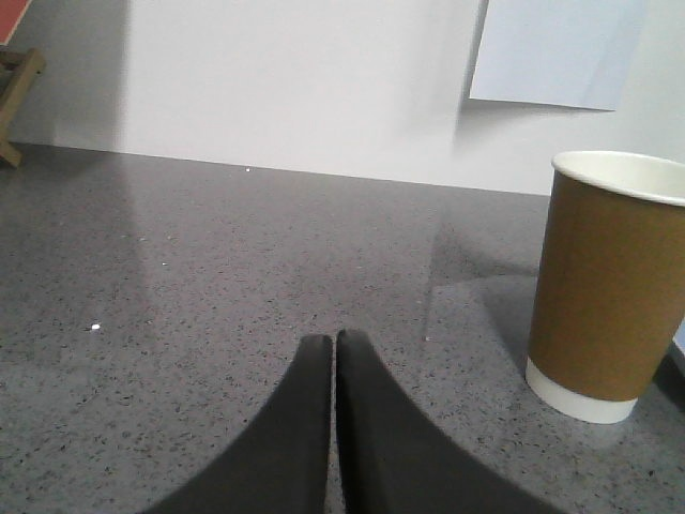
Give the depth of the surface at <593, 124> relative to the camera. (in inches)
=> 26.3 inches
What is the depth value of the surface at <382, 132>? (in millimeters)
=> 685 millimeters
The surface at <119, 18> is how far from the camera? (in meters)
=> 0.648 meters
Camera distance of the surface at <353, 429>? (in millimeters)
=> 84 millimeters
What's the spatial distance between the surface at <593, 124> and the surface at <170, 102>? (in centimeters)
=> 53.5 centimeters
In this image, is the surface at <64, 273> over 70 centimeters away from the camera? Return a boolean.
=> False
